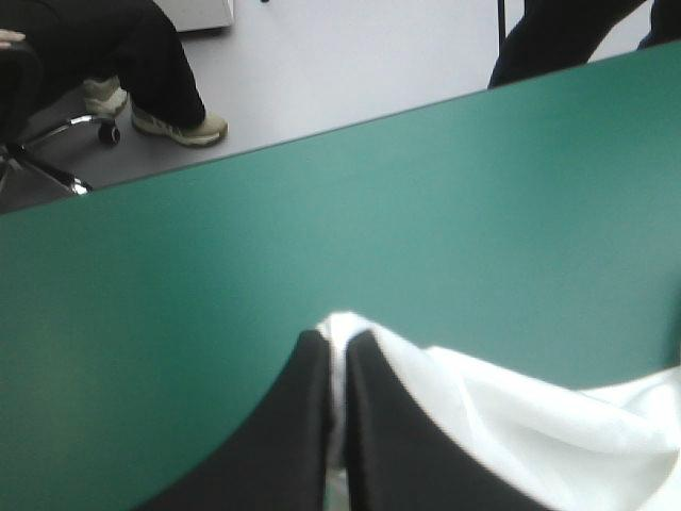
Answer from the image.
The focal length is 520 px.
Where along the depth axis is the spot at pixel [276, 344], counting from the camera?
Close to 32.3 cm.
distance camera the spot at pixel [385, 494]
Roughly 6.1 cm.
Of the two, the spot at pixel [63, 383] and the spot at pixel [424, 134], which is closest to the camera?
The nearer one is the spot at pixel [63, 383].
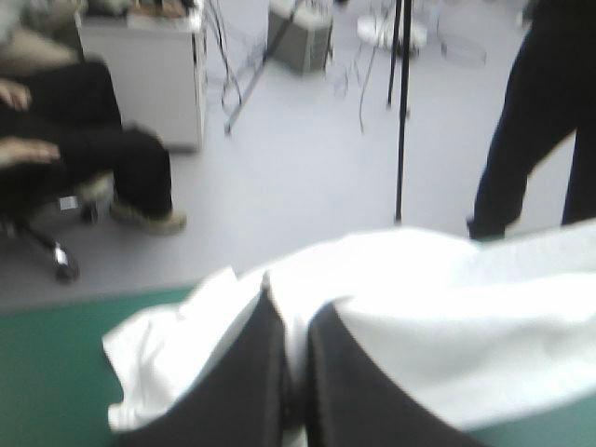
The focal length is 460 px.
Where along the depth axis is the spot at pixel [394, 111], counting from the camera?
Close to 258.2 cm.
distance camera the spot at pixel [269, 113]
Roughly 247.3 cm.
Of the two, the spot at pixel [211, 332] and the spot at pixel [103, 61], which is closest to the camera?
The nearer one is the spot at pixel [211, 332].
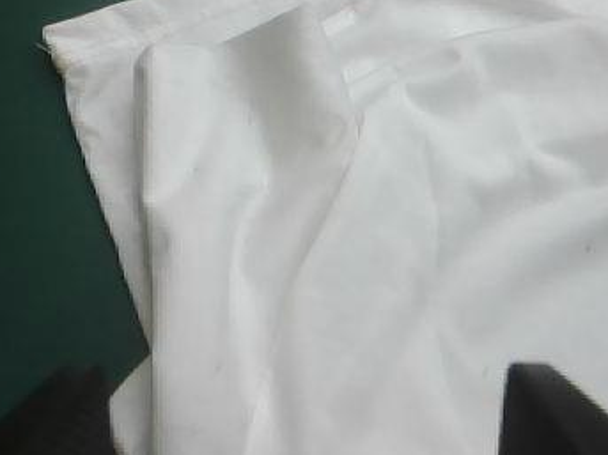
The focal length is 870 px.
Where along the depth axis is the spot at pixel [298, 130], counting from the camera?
Close to 39.7 cm.
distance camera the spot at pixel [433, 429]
Roughly 38.0 cm.
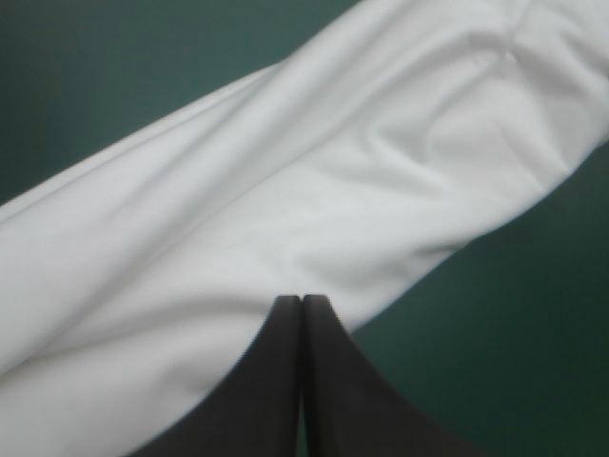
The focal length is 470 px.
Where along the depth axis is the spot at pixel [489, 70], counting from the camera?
Close to 27.4 cm.
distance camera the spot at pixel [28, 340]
Roughly 19.2 cm.
